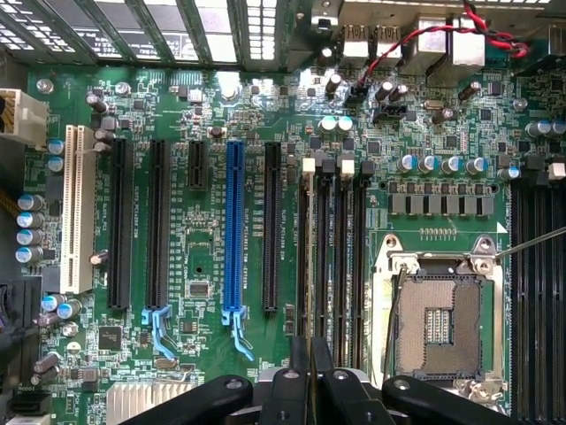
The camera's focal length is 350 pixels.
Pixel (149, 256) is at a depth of 7in.
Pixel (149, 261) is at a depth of 7in.
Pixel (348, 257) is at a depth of 8in.
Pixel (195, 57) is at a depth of 7in.
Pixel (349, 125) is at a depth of 8in.
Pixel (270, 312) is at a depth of 8in.
